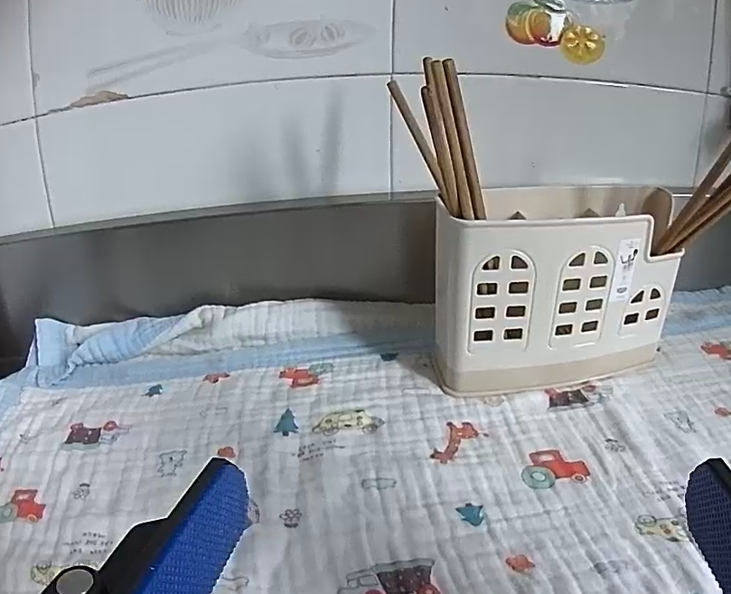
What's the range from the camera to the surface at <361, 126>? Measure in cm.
47.3 cm

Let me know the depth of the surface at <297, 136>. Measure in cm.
47.1 cm

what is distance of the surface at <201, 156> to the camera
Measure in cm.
47.1 cm

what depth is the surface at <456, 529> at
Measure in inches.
12.0 in

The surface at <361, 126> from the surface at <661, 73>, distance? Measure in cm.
30.3 cm

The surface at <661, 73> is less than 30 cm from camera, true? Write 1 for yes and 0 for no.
0

